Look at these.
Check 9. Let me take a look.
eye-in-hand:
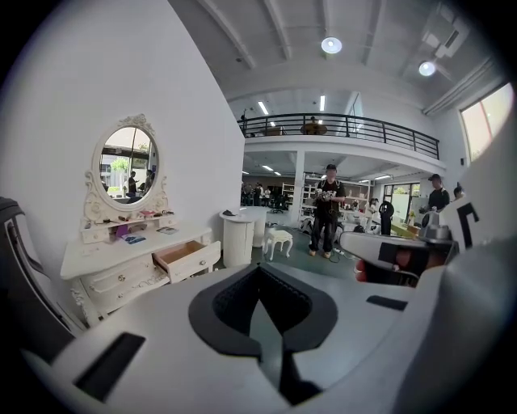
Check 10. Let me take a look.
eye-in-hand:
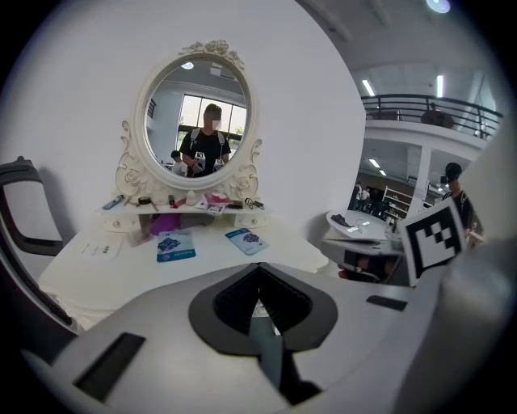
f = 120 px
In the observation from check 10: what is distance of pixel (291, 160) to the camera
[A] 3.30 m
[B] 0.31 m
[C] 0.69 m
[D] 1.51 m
[C] 0.69 m
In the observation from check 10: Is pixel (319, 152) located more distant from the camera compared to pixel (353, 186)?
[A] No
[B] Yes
[A] No
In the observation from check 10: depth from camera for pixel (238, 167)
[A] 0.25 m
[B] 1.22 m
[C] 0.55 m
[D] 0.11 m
[C] 0.55 m
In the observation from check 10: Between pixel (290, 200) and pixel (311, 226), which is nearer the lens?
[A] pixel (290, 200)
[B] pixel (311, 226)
[A] pixel (290, 200)
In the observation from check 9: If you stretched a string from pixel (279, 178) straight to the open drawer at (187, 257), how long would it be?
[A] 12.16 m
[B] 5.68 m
[B] 5.68 m
